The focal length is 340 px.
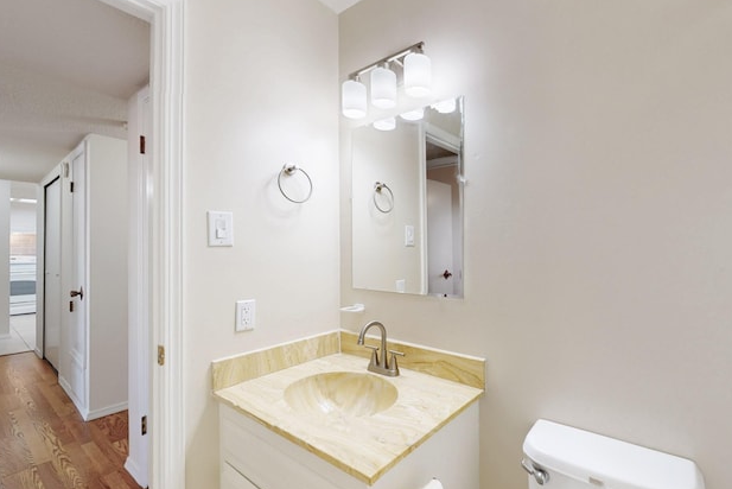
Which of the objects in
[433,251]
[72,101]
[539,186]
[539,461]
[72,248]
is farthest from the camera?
[72,248]

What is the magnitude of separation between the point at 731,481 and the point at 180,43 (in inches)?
78.0

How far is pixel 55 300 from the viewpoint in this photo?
12.1 ft

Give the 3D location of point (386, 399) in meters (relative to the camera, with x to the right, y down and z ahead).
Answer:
(0.08, 0.58, 1.27)

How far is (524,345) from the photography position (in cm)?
114

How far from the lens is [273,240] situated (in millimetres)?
1409

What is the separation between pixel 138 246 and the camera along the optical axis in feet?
6.60

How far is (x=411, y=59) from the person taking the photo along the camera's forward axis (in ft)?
4.27

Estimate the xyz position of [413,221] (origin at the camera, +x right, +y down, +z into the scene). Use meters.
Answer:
(0.21, -0.10, 1.47)

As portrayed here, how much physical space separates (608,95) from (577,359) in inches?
31.0

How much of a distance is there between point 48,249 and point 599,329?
5.29 metres

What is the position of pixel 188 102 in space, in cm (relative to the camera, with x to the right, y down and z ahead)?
(-61, -48, 116)

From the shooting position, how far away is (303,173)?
1.52 metres

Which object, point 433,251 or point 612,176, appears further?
point 433,251

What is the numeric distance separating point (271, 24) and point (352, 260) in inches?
42.4

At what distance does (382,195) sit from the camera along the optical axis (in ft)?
5.17

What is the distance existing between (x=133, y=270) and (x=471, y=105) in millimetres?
2054

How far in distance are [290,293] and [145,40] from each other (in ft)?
4.67

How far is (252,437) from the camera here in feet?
3.50

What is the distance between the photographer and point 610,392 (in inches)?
38.9

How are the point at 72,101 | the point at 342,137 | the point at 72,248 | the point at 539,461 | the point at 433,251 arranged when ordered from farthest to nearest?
1. the point at 72,248
2. the point at 72,101
3. the point at 342,137
4. the point at 433,251
5. the point at 539,461

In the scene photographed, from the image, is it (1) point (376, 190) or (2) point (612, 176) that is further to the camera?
(1) point (376, 190)

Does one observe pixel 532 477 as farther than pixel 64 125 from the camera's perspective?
No
